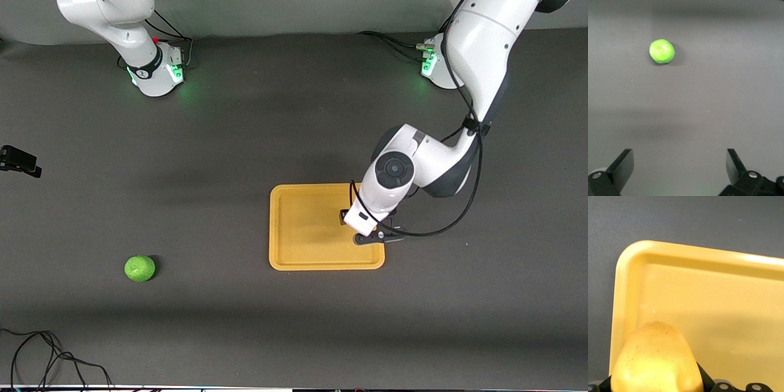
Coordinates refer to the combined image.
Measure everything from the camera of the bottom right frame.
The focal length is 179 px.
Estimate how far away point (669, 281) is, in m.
0.24
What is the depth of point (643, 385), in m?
0.10
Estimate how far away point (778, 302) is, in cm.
25.0
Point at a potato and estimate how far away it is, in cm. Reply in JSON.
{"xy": [656, 373], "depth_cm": 10.6}
